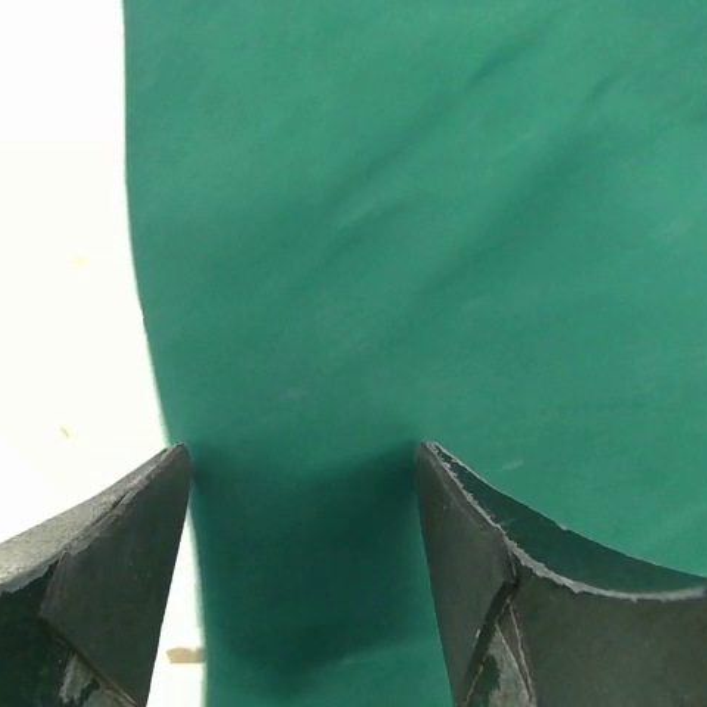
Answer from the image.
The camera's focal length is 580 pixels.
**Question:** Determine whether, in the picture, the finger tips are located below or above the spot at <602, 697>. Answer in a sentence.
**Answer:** The finger tips appear above the spot at <602, 697> in the picture.

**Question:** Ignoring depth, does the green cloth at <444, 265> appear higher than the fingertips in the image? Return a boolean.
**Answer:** True.

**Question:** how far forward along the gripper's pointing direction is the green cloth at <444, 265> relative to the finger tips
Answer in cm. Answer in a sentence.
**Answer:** The remaining forward travel before the fingers are even with the green cloth at <444, 265> is 7cm.

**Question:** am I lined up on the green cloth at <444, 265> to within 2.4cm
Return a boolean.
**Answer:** false

